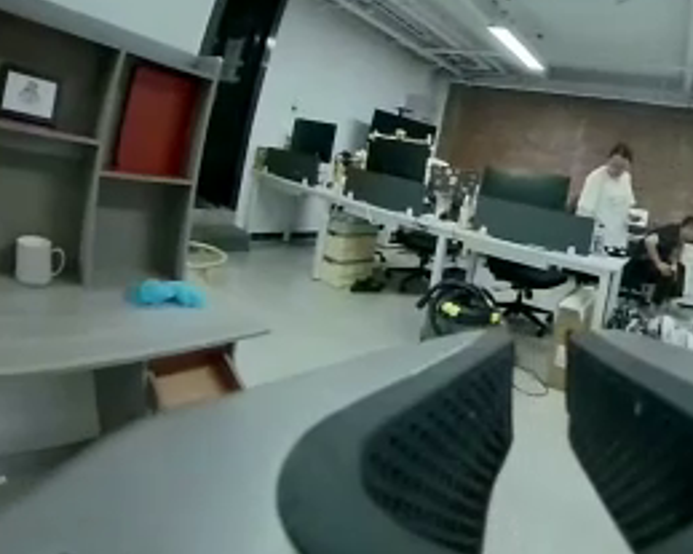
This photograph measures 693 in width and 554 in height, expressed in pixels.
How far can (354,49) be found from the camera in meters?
4.650

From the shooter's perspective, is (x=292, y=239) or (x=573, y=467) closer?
(x=573, y=467)

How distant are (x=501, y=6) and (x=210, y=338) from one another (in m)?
3.980

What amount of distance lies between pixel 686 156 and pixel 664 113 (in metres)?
0.635

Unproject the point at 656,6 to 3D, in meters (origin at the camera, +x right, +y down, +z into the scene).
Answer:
(2.420, -2.186, 2.114)

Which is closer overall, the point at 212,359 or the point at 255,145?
the point at 212,359

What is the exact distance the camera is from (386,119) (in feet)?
16.312

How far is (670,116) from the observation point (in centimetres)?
351.2

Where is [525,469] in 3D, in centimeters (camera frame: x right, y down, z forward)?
(66.2, 85.5, 163.8)

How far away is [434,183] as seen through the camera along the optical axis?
9.778 ft

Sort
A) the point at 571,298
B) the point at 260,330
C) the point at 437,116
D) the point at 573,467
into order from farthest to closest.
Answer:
1. the point at 437,116
2. the point at 571,298
3. the point at 573,467
4. the point at 260,330

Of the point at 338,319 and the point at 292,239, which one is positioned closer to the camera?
the point at 338,319

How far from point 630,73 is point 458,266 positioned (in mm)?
3344

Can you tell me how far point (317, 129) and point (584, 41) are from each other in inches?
121.66

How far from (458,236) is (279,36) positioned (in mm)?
3019

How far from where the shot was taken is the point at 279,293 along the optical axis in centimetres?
340.6

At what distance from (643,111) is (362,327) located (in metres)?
4.177

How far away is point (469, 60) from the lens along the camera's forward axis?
485.3 cm

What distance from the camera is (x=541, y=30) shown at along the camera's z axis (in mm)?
3494

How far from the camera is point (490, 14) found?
10.615ft

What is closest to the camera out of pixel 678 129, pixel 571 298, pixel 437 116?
pixel 571 298

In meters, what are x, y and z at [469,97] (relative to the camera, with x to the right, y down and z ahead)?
(1.631, -2.544, 5.303)

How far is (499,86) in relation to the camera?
4.959 metres
